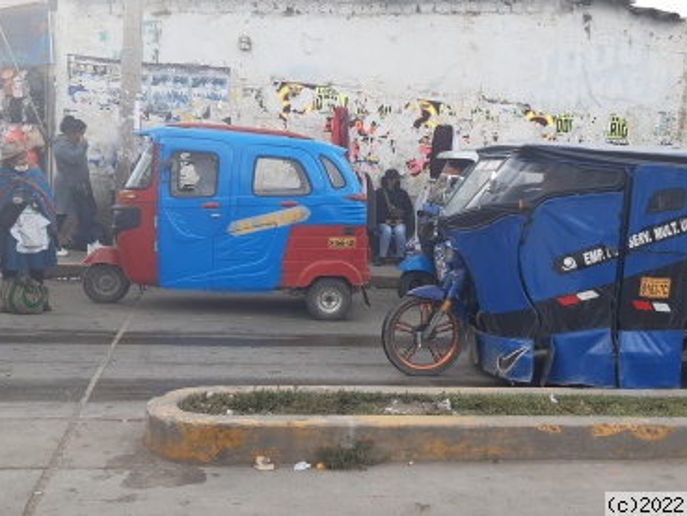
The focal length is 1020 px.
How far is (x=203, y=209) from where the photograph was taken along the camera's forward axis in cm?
1116

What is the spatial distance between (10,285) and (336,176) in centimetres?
366

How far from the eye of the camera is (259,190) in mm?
11244

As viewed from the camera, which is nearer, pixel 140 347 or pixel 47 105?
pixel 140 347

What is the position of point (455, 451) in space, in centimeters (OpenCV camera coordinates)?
(65, 112, 590)

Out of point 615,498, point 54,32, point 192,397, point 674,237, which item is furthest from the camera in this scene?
point 54,32

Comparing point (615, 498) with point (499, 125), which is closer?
point (615, 498)

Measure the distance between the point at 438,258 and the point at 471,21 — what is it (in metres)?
8.42

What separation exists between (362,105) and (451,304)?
29.4 ft

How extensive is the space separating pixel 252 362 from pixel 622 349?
3.25m

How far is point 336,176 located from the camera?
1147cm

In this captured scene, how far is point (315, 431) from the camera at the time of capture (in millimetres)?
5799

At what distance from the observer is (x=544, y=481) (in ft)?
18.4

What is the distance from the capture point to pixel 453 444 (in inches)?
232

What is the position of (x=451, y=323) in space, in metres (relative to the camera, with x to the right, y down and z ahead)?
(0.87, 0.52, 8.20)

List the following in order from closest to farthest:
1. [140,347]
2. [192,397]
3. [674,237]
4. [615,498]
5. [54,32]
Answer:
[615,498] → [192,397] → [674,237] → [140,347] → [54,32]

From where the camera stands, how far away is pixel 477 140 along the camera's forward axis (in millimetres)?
16893

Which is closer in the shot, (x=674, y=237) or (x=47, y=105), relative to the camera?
(x=674, y=237)

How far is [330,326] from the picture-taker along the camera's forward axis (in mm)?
11226

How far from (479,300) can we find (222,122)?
923 cm

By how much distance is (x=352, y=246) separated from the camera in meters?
11.5

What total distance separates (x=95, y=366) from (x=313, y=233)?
136 inches

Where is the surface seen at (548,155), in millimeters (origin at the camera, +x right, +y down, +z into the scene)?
(1531, -767, 7575)
